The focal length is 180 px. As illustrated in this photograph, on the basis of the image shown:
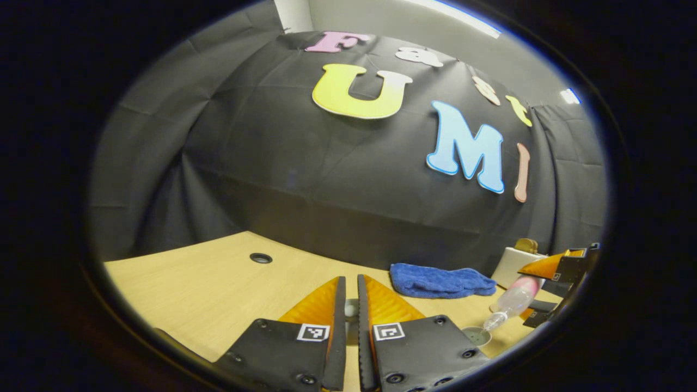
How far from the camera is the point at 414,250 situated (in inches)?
19.40

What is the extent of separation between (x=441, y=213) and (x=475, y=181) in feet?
0.630

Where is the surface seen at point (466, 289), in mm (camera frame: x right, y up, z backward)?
(334, -288, -350)

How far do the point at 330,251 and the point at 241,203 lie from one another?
0.337 m

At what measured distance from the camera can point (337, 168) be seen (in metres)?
0.488

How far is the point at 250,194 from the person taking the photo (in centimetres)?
48.6

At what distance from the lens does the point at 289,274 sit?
332 millimetres

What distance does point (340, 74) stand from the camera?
494 mm

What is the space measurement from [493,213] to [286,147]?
29.90 inches

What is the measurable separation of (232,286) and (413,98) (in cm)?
79.0

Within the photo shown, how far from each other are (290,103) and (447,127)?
55.4 centimetres

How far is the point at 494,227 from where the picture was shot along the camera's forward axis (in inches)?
18.89

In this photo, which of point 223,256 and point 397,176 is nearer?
point 223,256

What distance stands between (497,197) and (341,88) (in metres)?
0.725

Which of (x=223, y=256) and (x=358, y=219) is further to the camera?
(x=358, y=219)

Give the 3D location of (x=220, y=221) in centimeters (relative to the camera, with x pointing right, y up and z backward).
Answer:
(-44.7, -8.2, -48.0)

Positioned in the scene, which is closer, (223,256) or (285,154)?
(223,256)

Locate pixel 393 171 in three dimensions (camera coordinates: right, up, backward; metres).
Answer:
(0.131, 0.096, -0.491)

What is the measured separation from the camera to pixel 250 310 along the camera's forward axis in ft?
0.566

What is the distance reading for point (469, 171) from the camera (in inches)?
19.07

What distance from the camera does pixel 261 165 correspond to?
478mm
